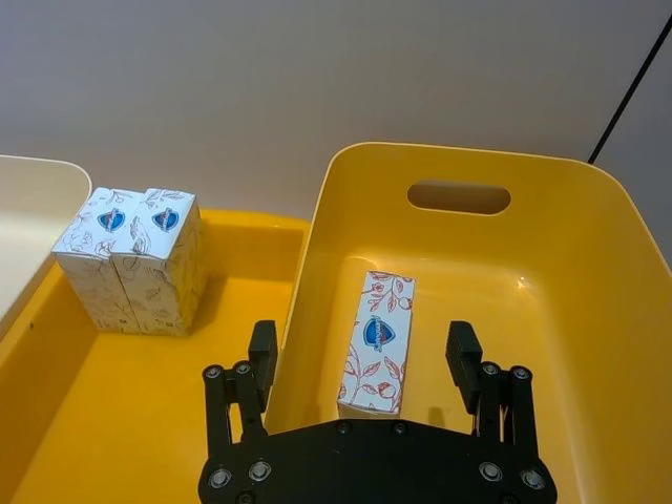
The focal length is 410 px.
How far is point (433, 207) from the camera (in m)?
0.349
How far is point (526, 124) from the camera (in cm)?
28.6
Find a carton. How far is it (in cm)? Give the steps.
Location: (380, 310)
Edges: (349, 342), (408, 349)
Size in the image = √((408 − 349)² + (349 − 342)²) = 59 px
Real size ≈ 3.6 cm
Distance from the camera = focal length × real size ÷ size in the image = 410 × 3.6 ÷ 59 = 25.0 cm
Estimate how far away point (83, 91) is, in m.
0.319
